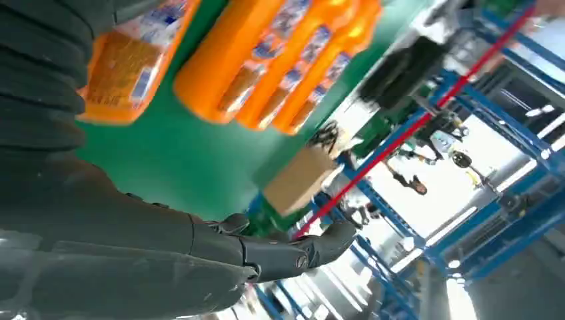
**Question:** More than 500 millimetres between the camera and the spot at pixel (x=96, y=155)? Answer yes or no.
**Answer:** No

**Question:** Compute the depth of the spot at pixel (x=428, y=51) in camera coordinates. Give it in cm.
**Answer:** 93.1

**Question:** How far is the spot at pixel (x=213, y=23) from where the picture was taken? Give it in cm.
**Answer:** 33.3

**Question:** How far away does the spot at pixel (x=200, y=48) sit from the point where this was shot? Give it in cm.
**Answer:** 33.5

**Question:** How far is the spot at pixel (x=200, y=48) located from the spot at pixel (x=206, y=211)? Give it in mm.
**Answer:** 564

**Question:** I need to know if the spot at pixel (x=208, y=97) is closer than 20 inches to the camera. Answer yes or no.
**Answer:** Yes

